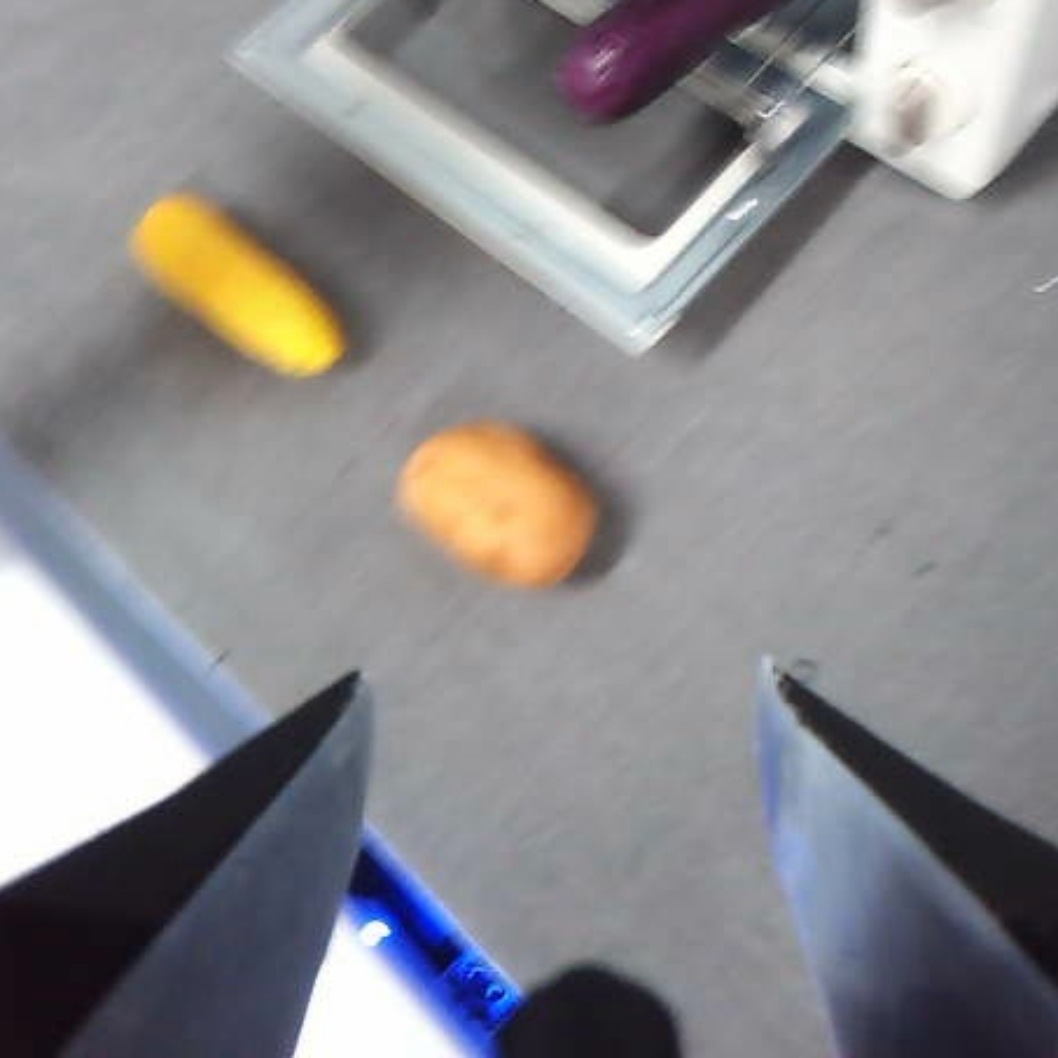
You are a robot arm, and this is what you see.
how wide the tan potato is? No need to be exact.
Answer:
6 centimeters.
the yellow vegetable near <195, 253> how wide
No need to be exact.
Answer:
5 centimeters.
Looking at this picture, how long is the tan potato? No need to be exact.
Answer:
9 centimeters.
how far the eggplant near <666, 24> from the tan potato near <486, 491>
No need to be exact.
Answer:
21 centimeters.
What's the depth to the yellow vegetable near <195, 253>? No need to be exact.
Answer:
54 centimeters.
